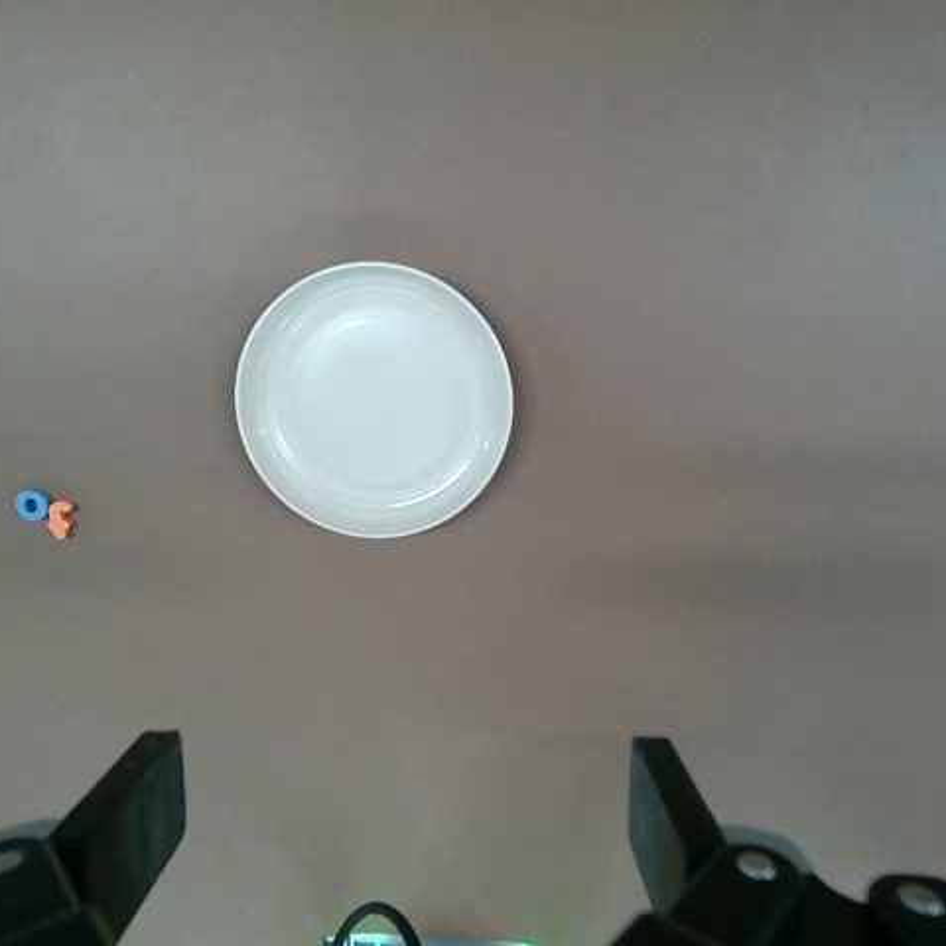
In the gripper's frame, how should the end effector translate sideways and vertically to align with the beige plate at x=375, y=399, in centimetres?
5.1 cm left; 7.0 cm up

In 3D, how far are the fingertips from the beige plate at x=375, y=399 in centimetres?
42.0 cm

